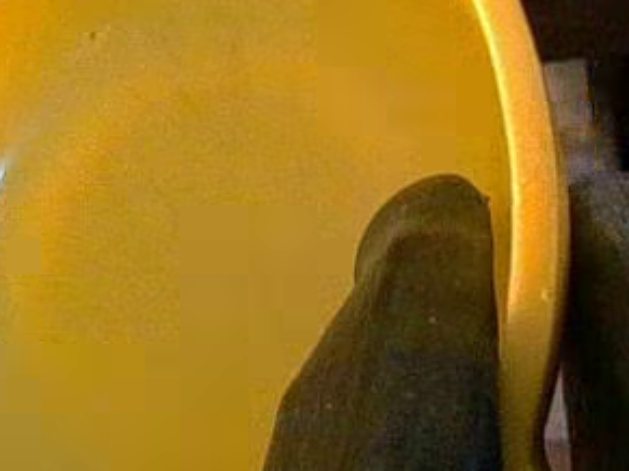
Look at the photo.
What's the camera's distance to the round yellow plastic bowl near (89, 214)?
14.8 centimeters
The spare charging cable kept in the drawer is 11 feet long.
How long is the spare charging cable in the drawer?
The spare charging cable is 11 feet long.
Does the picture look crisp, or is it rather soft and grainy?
Rather soft and grainy
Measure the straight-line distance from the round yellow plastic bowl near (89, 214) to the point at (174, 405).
3.3 centimeters
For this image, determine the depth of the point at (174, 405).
14.0 centimeters
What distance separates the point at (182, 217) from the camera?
13.9 centimeters
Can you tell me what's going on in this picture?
A dark, rounded finger-like shape reaches in from the bottom over a smooth yellow surface with a curved rim, with dark, indistinct things off to the right.
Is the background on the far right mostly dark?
Yes, mostly dark
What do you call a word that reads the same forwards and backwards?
A palindrome
